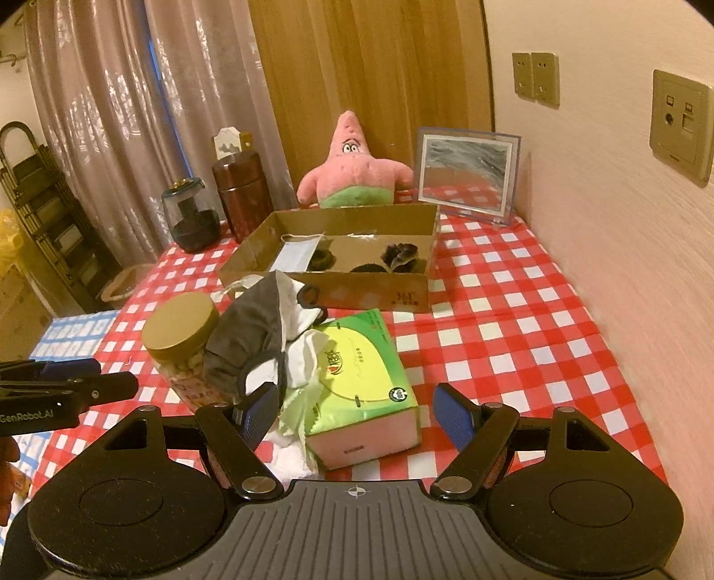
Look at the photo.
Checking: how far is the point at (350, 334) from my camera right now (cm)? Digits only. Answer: 32.3
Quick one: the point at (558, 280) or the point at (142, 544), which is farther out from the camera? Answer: point at (558, 280)
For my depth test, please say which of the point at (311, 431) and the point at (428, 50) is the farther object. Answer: point at (428, 50)
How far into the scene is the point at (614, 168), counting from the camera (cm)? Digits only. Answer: 27.6
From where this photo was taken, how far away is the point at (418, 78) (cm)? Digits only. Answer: 59.4
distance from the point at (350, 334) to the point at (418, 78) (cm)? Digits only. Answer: 61.0
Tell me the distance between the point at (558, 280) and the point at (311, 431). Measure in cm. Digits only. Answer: 41.7
